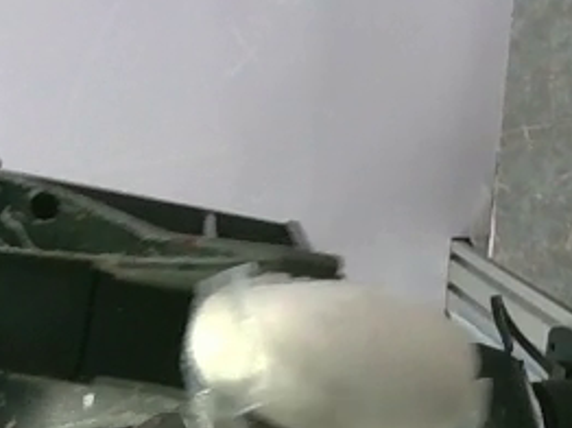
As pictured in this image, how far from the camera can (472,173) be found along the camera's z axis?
799 millimetres

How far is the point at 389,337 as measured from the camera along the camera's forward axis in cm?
12.7

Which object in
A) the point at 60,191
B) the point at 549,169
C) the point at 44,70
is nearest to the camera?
the point at 60,191

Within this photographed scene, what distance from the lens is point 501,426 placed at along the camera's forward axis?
1.476 feet

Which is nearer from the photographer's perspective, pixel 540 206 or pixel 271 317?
pixel 271 317

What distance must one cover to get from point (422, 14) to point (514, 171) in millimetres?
169

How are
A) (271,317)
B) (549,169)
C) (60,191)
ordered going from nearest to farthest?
1. (271,317)
2. (60,191)
3. (549,169)

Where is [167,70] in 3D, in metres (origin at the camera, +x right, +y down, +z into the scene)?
(-0.093, -0.113, 0.725)

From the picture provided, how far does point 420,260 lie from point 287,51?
22.9 centimetres

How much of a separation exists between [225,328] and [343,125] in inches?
25.19

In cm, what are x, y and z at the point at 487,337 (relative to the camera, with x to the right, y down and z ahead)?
(17.7, 10.7, 72.6)

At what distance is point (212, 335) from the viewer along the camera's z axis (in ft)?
0.455

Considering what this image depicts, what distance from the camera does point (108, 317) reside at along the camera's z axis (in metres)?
0.227

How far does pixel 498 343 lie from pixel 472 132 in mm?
206

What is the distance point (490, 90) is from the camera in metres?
0.783

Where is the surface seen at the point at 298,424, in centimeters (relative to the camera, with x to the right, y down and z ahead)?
(0.2, 3.2, 12.8)

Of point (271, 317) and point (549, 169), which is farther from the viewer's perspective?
point (549, 169)

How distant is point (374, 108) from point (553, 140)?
19.0 centimetres

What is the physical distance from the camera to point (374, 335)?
0.126m

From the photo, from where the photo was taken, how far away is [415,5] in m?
0.754

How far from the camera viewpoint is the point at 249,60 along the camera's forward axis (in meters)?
0.737

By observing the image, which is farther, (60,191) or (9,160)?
(9,160)

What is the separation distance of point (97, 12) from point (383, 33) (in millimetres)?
234
